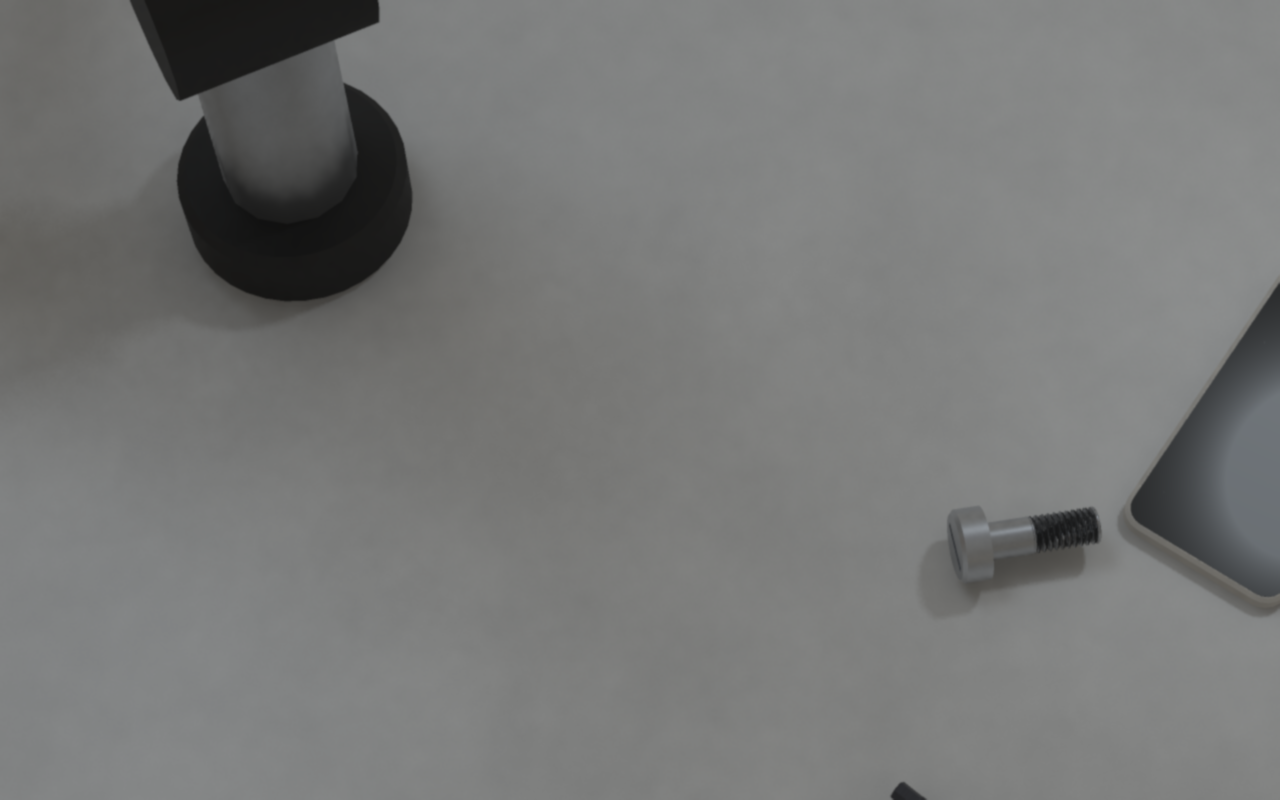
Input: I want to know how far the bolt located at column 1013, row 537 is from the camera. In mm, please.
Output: 995 millimeters
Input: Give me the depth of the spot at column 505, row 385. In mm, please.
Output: 1055 millimeters
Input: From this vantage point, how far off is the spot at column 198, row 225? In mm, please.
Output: 1054 millimeters
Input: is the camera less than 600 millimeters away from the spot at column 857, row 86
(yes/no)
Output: no
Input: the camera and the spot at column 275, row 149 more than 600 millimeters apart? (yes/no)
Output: yes
